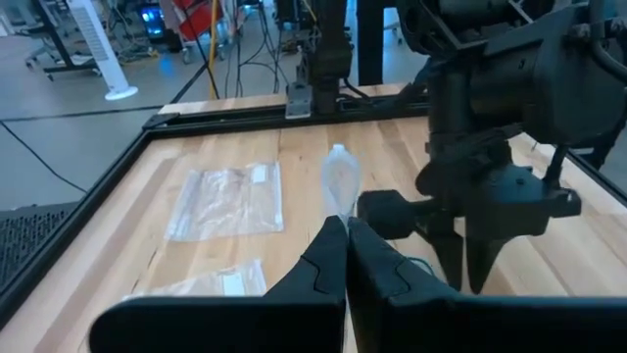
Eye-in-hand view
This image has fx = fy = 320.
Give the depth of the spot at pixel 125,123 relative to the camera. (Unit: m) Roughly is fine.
2.51m
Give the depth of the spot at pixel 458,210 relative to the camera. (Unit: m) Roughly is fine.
0.26m
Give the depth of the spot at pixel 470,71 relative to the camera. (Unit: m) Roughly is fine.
0.24m
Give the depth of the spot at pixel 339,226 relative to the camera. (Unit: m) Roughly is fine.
0.10m
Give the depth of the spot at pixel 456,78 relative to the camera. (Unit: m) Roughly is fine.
0.25m
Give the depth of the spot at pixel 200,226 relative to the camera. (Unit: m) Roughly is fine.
0.43m
